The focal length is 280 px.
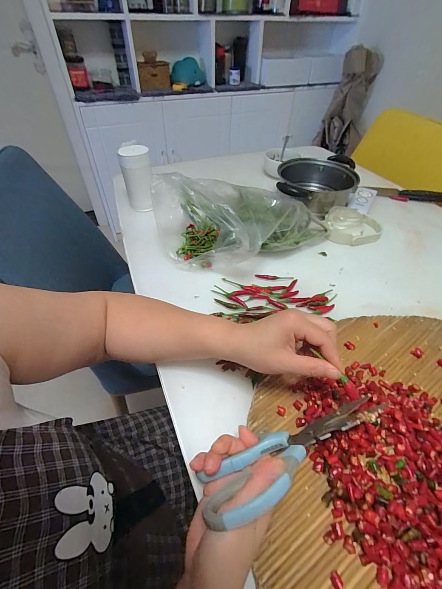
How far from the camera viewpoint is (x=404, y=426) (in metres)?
0.32

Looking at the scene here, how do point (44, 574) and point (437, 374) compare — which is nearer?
point (44, 574)

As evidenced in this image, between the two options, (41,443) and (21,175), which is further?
(21,175)

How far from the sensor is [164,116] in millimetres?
1461

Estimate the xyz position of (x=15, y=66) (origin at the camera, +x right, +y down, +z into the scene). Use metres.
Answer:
(-0.990, -1.099, 1.340)

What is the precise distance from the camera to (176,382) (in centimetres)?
38.3

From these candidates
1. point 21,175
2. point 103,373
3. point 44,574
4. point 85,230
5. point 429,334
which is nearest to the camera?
point 44,574

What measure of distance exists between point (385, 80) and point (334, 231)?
1.51 meters

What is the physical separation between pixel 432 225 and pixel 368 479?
614 millimetres

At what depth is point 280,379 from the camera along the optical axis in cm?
37.2

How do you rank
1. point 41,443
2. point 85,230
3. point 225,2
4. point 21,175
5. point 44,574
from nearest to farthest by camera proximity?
point 44,574, point 41,443, point 21,175, point 85,230, point 225,2

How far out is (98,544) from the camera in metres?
0.26

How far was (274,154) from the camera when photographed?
0.86 meters

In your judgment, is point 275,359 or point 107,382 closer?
point 275,359

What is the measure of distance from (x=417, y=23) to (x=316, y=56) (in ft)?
1.51

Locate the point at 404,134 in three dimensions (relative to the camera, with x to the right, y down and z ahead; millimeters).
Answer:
(545, -476, 828)

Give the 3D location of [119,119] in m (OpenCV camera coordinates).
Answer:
(-0.502, -0.862, 1.373)

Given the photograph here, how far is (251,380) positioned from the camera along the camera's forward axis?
0.38 m

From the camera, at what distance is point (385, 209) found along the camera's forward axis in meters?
0.70

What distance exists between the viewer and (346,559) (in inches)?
9.90

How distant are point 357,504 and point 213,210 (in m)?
0.41

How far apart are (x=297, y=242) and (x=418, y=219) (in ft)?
1.13

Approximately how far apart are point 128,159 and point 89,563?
64.4cm
